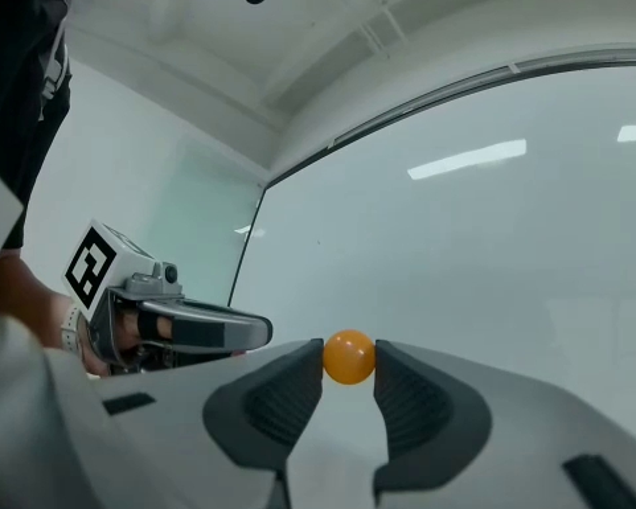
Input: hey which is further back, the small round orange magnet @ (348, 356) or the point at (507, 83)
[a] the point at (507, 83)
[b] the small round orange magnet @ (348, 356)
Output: a
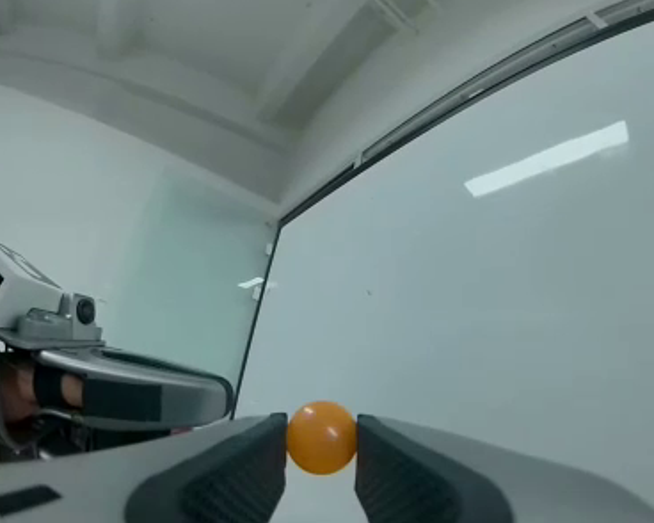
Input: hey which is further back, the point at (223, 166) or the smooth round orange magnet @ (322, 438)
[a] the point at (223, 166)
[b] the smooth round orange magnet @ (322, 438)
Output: a
